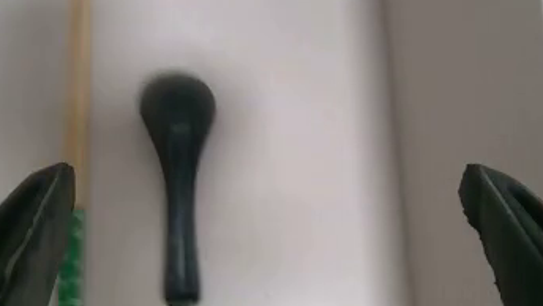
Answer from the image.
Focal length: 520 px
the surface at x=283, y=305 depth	29.2cm
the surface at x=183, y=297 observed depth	27.3cm
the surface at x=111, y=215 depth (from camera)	28.0cm
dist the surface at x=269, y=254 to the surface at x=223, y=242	2.7cm
